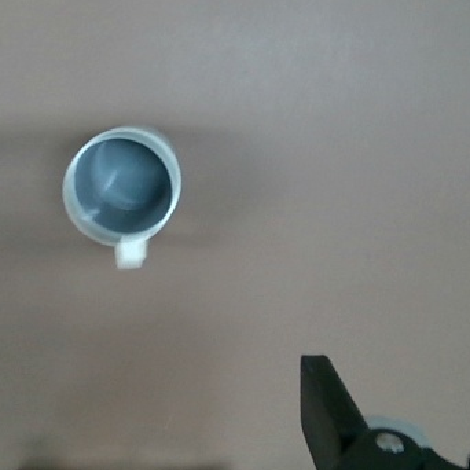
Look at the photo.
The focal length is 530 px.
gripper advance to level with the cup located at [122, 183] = 30.5 cm.
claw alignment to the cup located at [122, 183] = Left: 3.5 cm, up: 1.5 cm.
